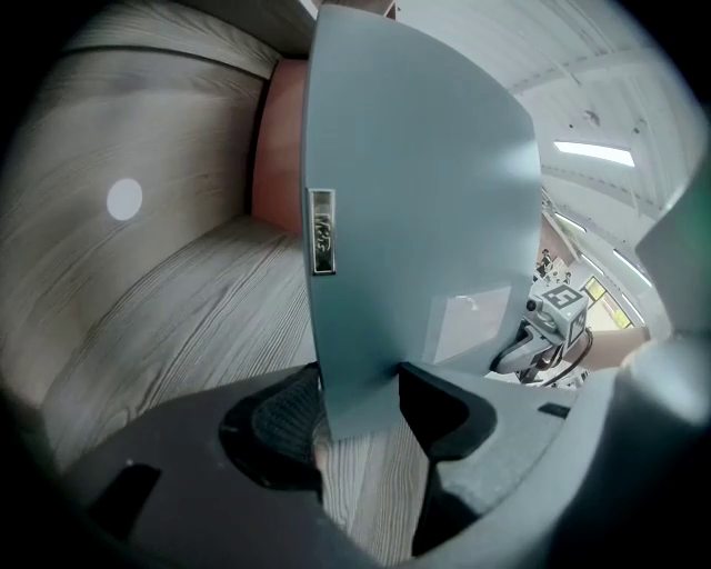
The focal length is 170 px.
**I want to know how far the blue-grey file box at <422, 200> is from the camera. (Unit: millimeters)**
Approx. 68 millimeters.

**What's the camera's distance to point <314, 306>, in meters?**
Approx. 0.068 meters.

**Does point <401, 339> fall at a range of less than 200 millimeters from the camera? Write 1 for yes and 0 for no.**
1

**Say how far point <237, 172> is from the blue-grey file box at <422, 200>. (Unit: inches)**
Approx. 14.4 inches.

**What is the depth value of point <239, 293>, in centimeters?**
Approx. 20.2 centimeters.

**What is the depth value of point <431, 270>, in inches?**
Approx. 3.1 inches.

